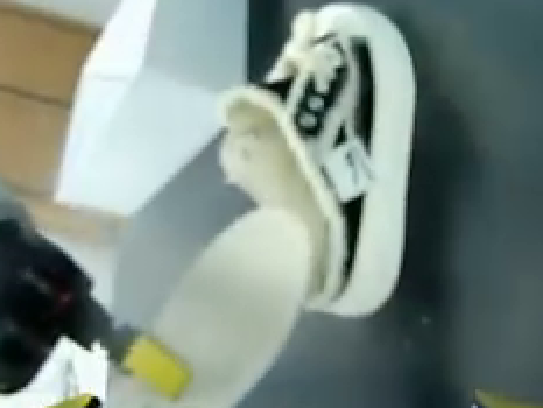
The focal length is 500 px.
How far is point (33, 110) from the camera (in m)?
1.466
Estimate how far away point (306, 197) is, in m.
0.345
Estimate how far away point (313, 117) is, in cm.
32.0
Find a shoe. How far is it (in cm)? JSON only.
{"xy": [336, 103], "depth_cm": 33.4}
